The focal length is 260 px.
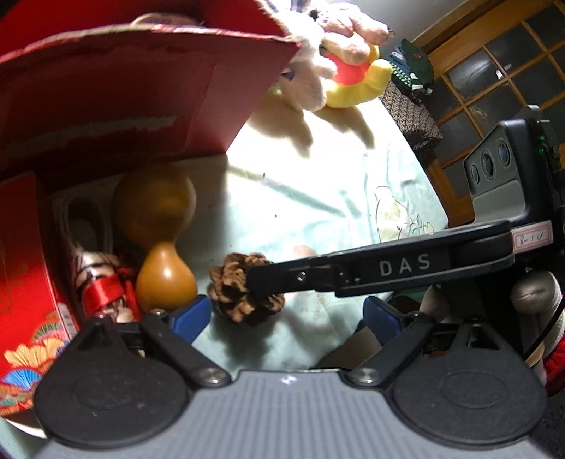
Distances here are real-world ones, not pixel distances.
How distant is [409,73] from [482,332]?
117.7 cm

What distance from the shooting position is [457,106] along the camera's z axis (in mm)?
1069

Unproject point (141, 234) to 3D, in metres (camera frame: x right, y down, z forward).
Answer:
(-0.092, -0.006, 0.148)

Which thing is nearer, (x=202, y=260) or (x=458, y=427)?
(x=458, y=427)

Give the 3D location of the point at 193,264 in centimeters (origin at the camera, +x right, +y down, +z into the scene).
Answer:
(-7.4, 1.4, 19.1)

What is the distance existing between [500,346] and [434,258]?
0.150 feet

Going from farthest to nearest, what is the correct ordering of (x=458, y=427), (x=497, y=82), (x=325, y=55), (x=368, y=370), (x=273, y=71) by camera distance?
(x=497, y=82), (x=325, y=55), (x=273, y=71), (x=368, y=370), (x=458, y=427)

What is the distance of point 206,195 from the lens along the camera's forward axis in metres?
0.213

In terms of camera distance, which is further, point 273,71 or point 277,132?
point 277,132

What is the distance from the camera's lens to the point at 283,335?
21.1 centimetres

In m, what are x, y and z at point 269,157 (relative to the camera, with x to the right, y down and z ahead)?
(-0.024, -0.087, 0.262)

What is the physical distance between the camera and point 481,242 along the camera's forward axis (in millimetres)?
92

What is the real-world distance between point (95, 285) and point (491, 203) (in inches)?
9.54

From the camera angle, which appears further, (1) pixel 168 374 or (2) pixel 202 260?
(2) pixel 202 260

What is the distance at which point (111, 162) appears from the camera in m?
0.164

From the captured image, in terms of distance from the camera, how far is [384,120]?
0.451 metres

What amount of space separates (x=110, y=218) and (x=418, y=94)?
1206 mm

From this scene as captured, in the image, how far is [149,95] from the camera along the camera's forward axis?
0.127 metres

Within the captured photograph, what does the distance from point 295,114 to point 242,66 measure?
0.176 meters

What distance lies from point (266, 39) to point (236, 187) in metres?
0.130

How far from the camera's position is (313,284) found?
0.132 meters

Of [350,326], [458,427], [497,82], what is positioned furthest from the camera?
[497,82]

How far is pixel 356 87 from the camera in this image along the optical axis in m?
0.325
